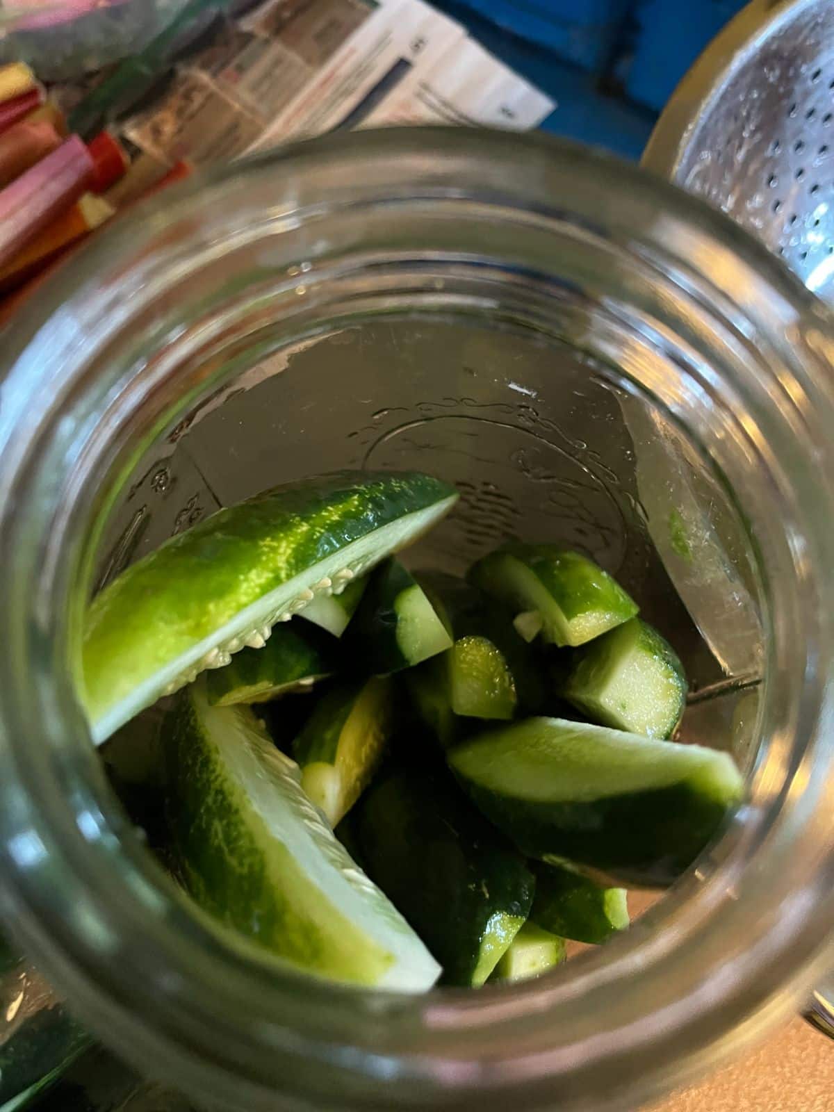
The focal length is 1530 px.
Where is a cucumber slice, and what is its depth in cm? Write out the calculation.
Position in the image: (242, 582)
Edges: (83, 685), (426, 475)
Size in the image = √((426 - 83)² + (685 - 475)²) = 402 px
True size ≈ 6.3 cm
Depth = focal length · true size / size in the image = 1530 · 6.3 / 402 = 24.0 cm
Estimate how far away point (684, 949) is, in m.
0.24
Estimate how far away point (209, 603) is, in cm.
23.2
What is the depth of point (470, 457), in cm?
30.7
